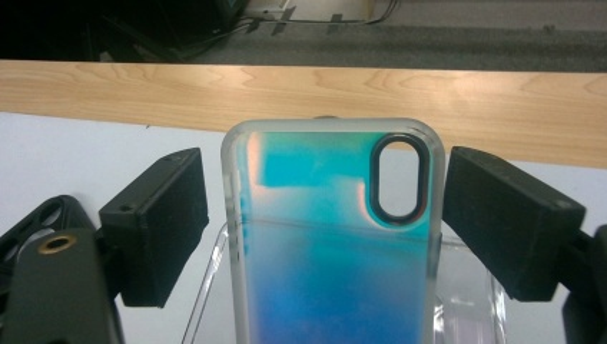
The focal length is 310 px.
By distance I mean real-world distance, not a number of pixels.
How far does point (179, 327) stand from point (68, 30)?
1593mm

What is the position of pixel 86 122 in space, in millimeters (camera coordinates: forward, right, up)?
(297, -208, 47)

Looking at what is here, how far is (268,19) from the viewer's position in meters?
1.583

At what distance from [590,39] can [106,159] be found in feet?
5.048

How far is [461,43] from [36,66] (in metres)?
1.325

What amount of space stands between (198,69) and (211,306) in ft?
0.840

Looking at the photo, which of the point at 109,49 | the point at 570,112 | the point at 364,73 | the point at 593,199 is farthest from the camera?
the point at 109,49

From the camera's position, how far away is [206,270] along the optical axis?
0.195 metres

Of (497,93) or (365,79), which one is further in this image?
(365,79)

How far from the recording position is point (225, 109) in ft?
0.985

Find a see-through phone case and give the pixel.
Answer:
(325, 237)

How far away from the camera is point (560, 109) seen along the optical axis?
23.3 centimetres

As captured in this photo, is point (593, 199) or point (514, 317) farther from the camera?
point (593, 199)

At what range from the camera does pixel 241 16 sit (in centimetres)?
164.4

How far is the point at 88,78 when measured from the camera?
1.235 feet

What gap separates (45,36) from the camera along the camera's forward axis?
4.151ft

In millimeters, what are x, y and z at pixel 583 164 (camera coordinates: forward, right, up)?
(210, 190, 5)

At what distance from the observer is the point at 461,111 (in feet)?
0.815
